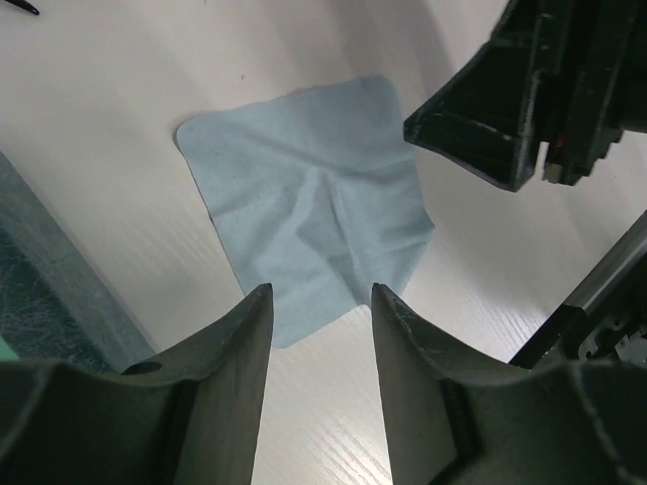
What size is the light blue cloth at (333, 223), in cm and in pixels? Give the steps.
Physical size ≈ 13.0 cm
Edge pixels: (278, 99), (368, 303)
Apparent size = sqrt((368 - 278)^2 + (303 - 99)^2) = 223 px
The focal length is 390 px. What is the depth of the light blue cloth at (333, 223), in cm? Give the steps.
Depth = focal length * physical size / apparent size = 390 * 13.0 / 223 = 22.7 cm
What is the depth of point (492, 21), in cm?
26.3
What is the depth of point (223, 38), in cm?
20.0
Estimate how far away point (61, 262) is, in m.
0.139
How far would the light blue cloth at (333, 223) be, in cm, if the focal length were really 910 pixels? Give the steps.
Depth = focal length * physical size / apparent size = 910 * 13.0 / 223 = 53.0 cm
